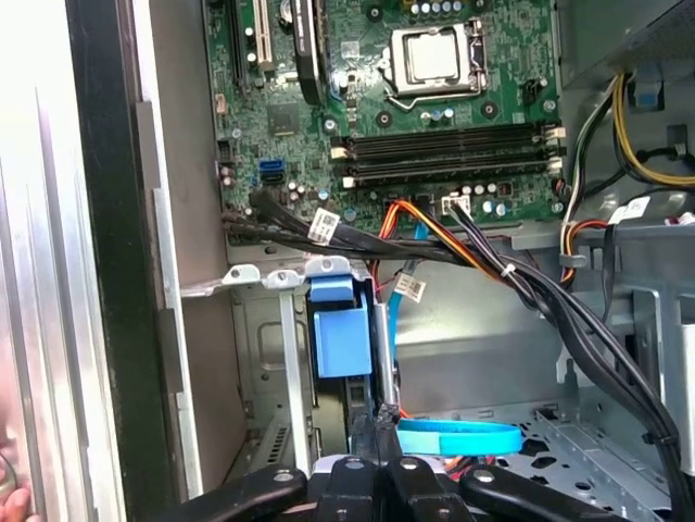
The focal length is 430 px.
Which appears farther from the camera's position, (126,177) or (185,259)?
(185,259)

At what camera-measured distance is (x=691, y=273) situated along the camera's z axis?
0.663 feet

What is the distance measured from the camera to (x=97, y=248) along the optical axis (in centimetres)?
15.1

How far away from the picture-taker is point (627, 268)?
247 mm

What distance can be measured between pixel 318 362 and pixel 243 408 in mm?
173

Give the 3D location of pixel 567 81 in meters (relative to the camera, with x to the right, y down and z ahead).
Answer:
(0.160, -0.134, 0.310)

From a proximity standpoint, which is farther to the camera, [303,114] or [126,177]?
[303,114]

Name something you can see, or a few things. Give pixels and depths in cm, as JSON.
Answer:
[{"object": "blue plastic end bracket", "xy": [335, 337], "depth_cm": 17.1}]

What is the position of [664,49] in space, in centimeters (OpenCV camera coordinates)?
(19.1, -13.1, 25.7)

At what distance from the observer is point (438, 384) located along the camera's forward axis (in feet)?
1.091

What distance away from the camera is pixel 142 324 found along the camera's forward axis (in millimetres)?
153

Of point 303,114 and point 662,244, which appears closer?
point 662,244

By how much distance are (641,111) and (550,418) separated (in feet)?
0.786

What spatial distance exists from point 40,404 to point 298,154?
27.7 centimetres

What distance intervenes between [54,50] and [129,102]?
24.4 cm

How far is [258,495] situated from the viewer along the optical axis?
0.325ft

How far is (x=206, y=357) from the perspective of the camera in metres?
0.252

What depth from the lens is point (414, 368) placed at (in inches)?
13.08
